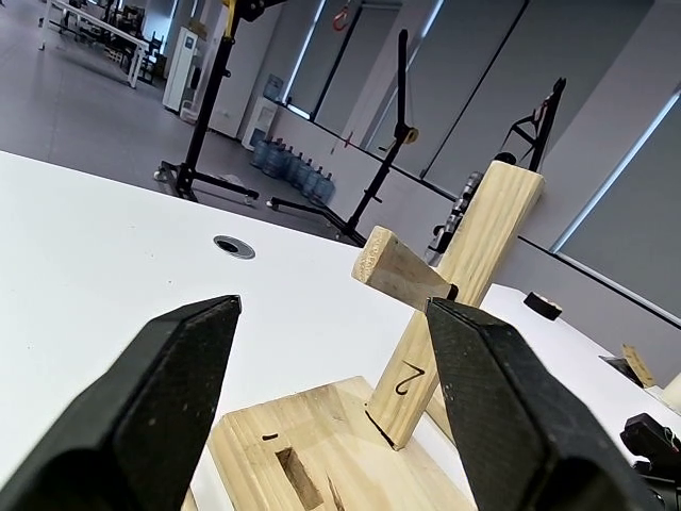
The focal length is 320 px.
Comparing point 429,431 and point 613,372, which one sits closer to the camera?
point 429,431

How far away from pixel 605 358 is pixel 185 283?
1.227 m

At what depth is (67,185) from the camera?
0.369 metres

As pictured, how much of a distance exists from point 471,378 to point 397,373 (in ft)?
0.552

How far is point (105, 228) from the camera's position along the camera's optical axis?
1.108 ft

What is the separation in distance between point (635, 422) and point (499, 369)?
34.1cm

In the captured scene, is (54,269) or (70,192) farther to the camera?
(70,192)

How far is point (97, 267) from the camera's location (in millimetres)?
283

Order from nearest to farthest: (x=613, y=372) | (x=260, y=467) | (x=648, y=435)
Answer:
1. (x=260, y=467)
2. (x=648, y=435)
3. (x=613, y=372)

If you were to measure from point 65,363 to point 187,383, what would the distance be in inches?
7.58

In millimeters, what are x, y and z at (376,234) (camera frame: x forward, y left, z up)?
(137, -15, 19)

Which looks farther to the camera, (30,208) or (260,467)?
(30,208)

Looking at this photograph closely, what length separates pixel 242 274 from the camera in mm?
392

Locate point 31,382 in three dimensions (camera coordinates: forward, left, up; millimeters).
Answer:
(180, 174, -58)

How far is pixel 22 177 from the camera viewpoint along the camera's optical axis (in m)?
0.341

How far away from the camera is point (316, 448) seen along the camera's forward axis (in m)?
0.199

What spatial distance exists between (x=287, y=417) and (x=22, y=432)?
135mm

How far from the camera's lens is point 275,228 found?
58.1cm

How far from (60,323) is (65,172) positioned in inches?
10.67

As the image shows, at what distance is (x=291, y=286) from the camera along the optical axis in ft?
1.394

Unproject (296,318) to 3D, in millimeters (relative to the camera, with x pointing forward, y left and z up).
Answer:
(366, 50, -46)

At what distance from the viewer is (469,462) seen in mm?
72

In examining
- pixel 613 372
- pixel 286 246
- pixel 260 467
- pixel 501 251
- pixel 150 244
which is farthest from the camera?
pixel 613 372
